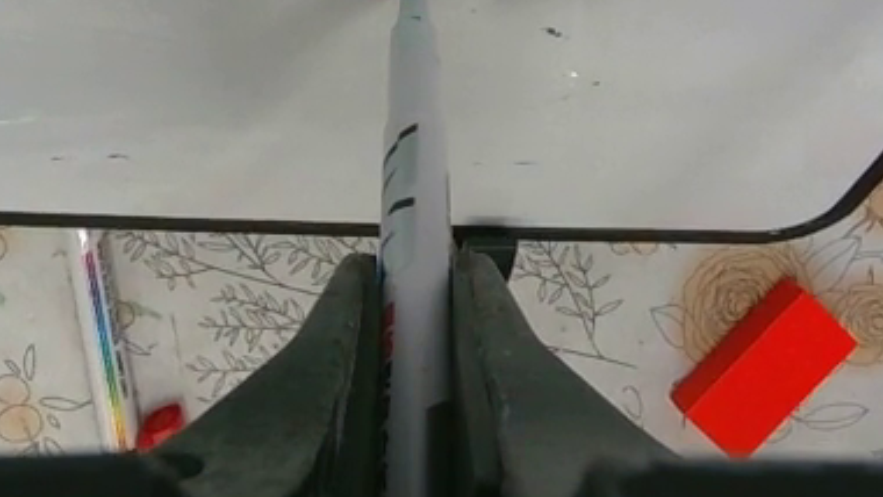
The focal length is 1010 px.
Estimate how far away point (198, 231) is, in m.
0.252
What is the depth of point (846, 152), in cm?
22.7
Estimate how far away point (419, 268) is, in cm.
12.9
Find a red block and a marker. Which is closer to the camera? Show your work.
Red block: pixel (786, 344), depth ≈ 28.8 cm
Marker: pixel (417, 233), depth ≈ 13.5 cm
Comparison: 13.5 < 28.8
Closer: marker
